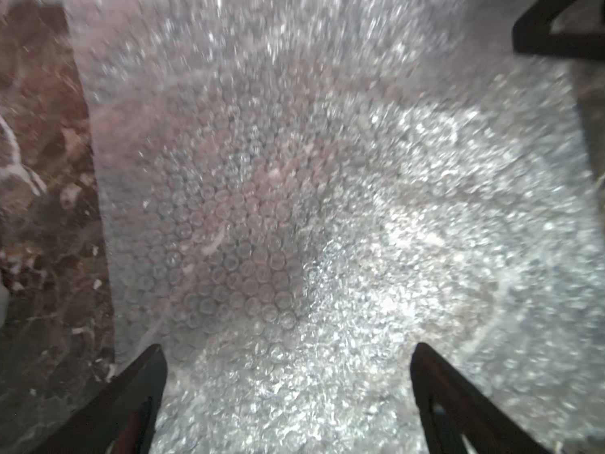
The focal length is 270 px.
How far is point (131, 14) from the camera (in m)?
0.20
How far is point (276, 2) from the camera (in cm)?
19.5
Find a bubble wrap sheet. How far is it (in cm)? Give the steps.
Position in the image: (343, 174)
Opposite edges: (103, 218), (593, 192)
Size in the image = sqrt((593 - 103)**2 + (218 - 192)**2) = 491 px
True size ~ 32.6 cm
Depth = focal length * true size / size in the image = 270 * 32.6 / 491 = 17.9 cm
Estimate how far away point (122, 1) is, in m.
0.20
